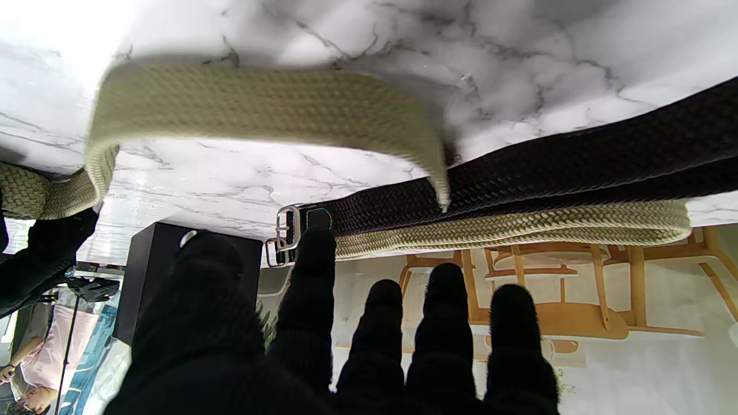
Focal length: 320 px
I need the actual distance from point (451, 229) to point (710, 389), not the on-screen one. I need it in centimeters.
50.4cm
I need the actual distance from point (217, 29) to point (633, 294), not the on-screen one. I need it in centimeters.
67.6cm
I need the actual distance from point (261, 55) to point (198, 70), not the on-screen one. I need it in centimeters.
2.5cm
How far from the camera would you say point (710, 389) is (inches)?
17.3in
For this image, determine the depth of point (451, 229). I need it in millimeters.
287mm
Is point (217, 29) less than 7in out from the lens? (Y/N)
Y
